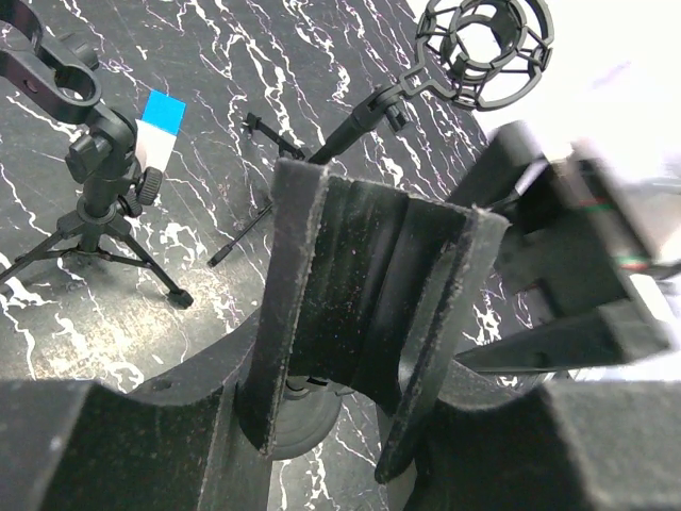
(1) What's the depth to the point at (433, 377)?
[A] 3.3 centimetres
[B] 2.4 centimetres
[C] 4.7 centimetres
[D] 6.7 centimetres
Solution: [D] 6.7 centimetres
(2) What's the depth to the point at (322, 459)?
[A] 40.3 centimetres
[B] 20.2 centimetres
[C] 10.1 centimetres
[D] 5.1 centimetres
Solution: [A] 40.3 centimetres
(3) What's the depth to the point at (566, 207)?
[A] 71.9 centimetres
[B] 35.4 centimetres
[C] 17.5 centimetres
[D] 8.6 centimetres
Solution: [C] 17.5 centimetres
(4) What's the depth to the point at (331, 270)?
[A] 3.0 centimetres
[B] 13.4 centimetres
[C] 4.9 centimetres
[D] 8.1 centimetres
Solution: [D] 8.1 centimetres
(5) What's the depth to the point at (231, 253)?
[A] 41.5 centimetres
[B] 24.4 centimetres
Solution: [A] 41.5 centimetres
